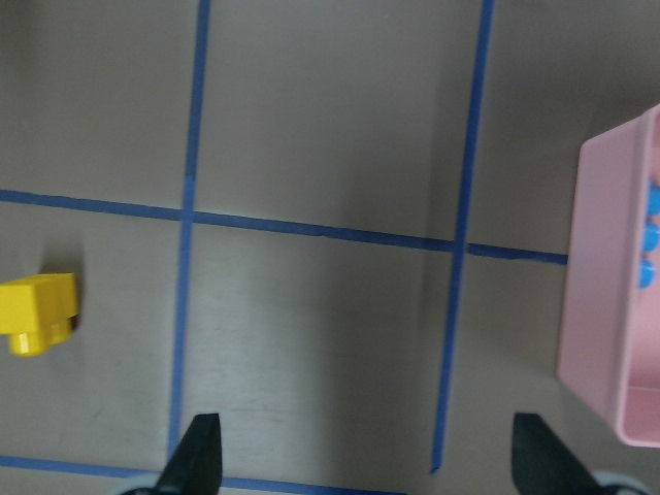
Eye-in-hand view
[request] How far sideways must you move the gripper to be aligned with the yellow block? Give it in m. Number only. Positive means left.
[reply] +0.236
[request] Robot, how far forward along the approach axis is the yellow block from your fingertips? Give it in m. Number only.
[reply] 0.201
